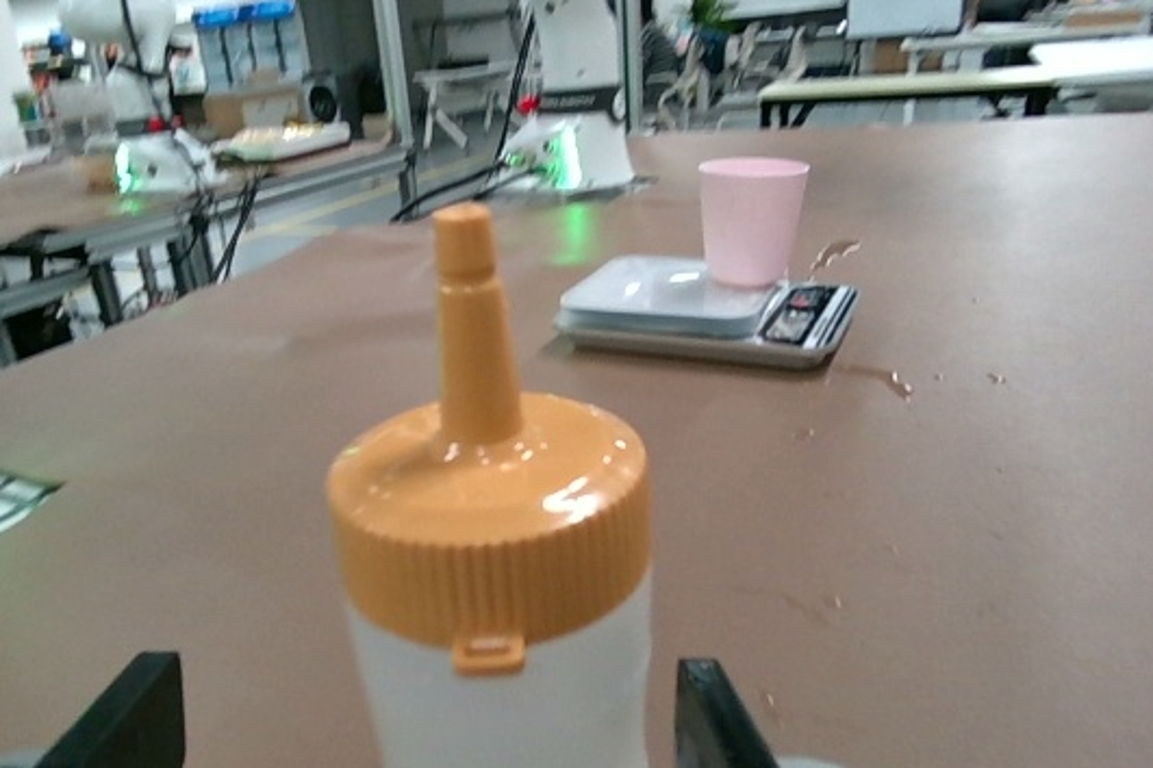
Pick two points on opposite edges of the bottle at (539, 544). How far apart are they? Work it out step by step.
Physical size ≈ 5.2 cm
Edge pixels: (338, 553), (652, 540)
Size in the image = √((652 - 338)² + (553 - 540)²) = 314 px
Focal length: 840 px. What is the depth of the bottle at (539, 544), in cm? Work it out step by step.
Distance from the camera = focal length · physical size / size in the image = 840 · 5.2 / 314 = 13.9 cm
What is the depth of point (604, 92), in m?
1.17
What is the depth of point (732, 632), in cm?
32.4
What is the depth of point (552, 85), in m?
1.17
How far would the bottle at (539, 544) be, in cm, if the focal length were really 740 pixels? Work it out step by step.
Distance from the camera = focal length · physical size / size in the image = 740 · 5.2 / 314 = 12.3 cm
